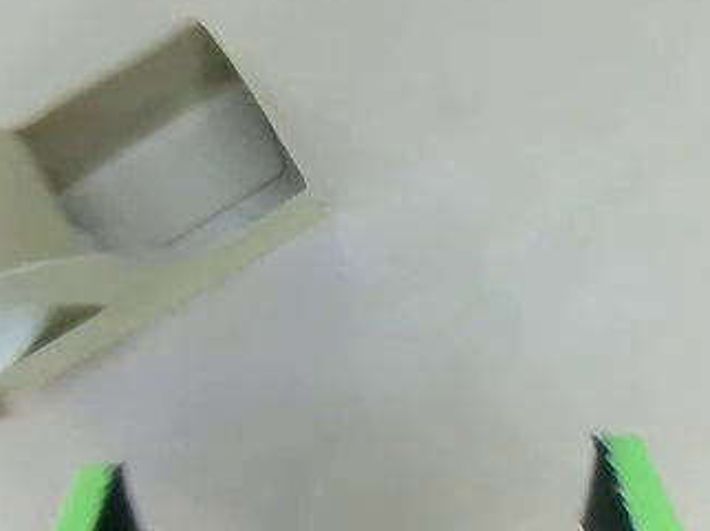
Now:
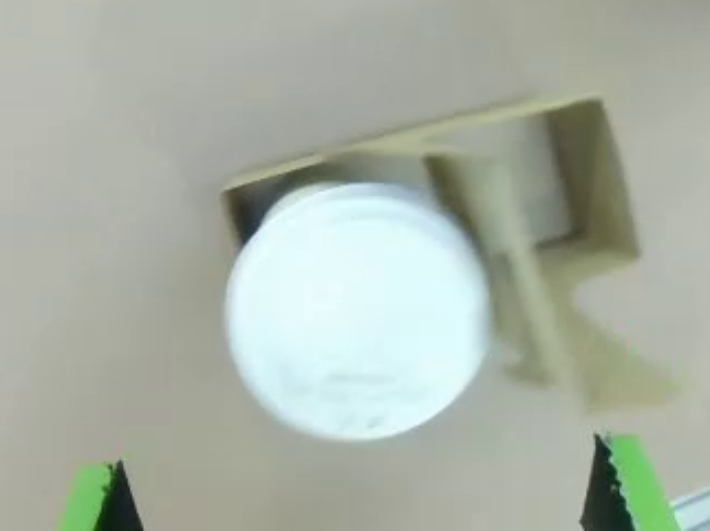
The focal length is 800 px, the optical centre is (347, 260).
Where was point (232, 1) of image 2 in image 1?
[547, 56]
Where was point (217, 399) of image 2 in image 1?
hidden
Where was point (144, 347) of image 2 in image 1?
[536, 448]
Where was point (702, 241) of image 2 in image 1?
out of view
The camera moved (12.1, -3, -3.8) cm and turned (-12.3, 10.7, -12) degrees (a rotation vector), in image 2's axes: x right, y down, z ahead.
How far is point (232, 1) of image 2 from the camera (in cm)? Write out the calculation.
Same point in image 1: (547, 56)
Lens distortion: too large to triangulate
Estimated depth: about 41.4 cm
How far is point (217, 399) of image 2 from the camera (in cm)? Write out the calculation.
Same point in image 1: hidden, so can't triangulate
Estimated depth: about 44.3 cm
